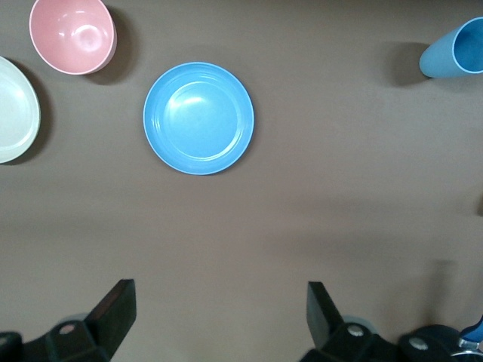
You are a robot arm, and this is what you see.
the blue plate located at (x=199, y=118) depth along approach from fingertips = 0.39 metres
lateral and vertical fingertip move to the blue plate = 0.07 metres left, then 0.13 metres up
